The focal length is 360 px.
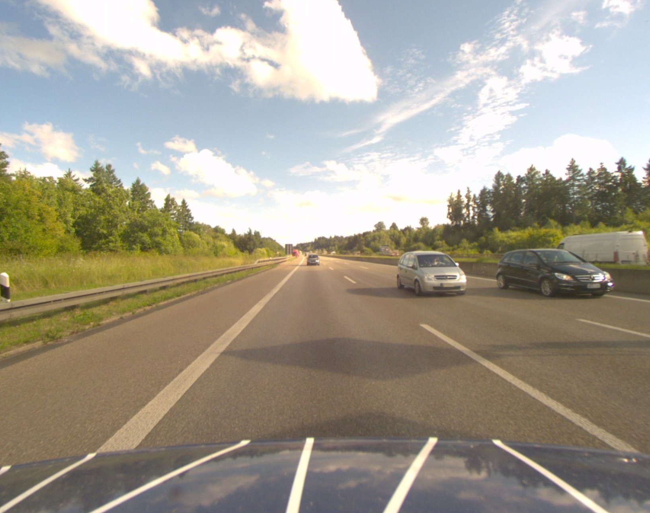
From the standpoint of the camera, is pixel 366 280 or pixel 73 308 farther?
pixel 366 280

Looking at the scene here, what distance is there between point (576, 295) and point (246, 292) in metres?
12.7

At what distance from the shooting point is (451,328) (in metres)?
8.10

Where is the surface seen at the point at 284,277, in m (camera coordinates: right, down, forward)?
(-2.91, 1.51, 25.34)

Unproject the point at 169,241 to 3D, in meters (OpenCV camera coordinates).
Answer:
(-33.95, -3.07, 77.46)

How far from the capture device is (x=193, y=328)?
836 centimetres

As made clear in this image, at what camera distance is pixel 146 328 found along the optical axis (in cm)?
847

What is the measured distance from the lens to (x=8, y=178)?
4515 cm

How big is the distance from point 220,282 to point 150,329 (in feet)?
36.7

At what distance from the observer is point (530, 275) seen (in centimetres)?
1317

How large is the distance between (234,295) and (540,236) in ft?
184

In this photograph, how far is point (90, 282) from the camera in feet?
49.8

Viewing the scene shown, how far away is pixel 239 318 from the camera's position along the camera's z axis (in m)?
9.67

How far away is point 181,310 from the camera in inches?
436

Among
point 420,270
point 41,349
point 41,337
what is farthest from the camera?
point 420,270

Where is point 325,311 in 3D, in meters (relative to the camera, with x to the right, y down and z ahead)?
(0.00, 1.61, 10.65)

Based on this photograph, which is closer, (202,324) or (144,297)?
(202,324)

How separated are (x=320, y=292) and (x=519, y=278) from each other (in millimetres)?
7602

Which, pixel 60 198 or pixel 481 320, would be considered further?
pixel 60 198

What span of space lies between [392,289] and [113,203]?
75924 mm

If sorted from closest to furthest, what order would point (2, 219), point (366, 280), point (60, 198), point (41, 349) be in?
point (41, 349) → point (366, 280) → point (2, 219) → point (60, 198)

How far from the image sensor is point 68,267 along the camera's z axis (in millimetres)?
15610

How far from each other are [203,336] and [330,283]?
12796 millimetres
